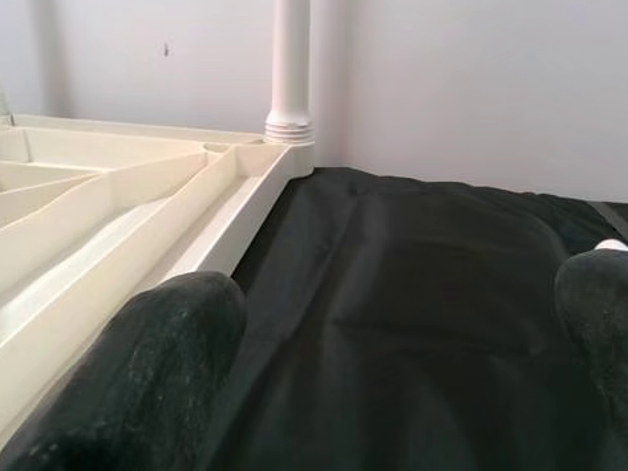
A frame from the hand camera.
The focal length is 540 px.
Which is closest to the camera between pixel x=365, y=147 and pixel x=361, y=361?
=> pixel x=361, y=361
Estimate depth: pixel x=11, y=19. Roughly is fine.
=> 67 centimetres
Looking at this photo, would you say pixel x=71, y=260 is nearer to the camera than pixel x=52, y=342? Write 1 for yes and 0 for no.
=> 0
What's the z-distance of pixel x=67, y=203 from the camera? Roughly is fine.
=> 37 centimetres
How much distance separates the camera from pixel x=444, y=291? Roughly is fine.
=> 36 centimetres
